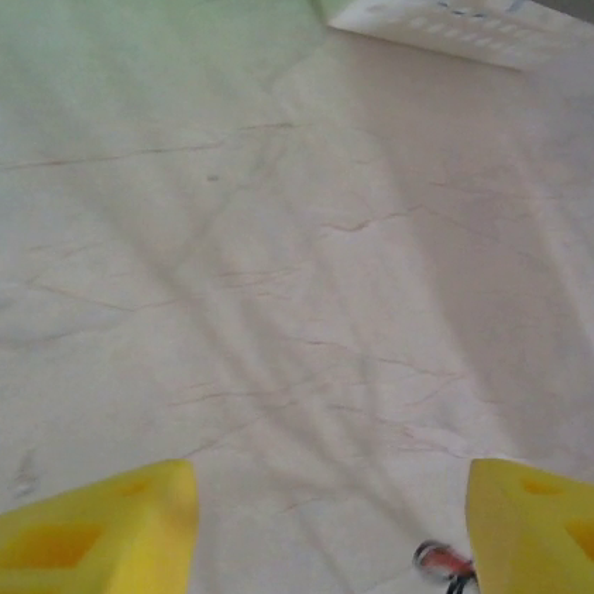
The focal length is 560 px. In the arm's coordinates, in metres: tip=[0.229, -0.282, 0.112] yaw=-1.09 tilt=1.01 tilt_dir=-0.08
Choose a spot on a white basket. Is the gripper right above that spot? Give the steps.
White basket: at (495, 2)
Going straight down, the gripper lands at: (119, 486)
Gap right in the image ≈ 0.124 m
Gap up in the image ≈ 0.210 m
Image right, in the arm's axes = (cos(yaw), sin(yaw)) = (cos(-1.09), sin(-1.09)) = (0.462, -0.887)
Image up, in the arm's axes = (-sin(yaw), cos(yaw)) = (0.887, 0.462)
Move = gap right * image right + gap up * image up = 0.124 * (0.462, -0.887) + 0.210 * (0.887, 0.462) = (0.244, -0.013) m
Target = tip + move = (0.229, -0.282) + (0.244, -0.013) = (0.473, -0.295) m
Length of the move = sqrt(0.244^2 + (-0.013)^2) = 0.244 m
Lined up (within 0.02 m)? 0.244 >= 0.02, so no
